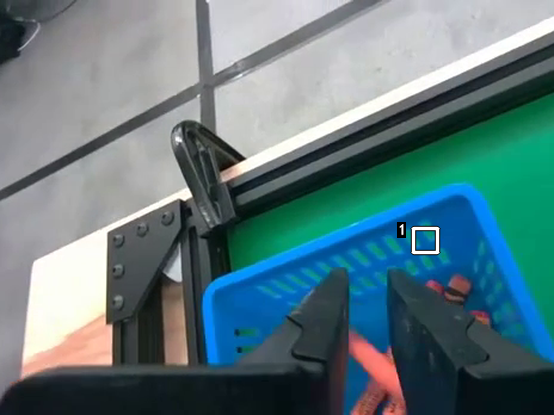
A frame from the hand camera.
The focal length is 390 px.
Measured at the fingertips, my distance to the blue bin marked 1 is 4.7 centimetres.
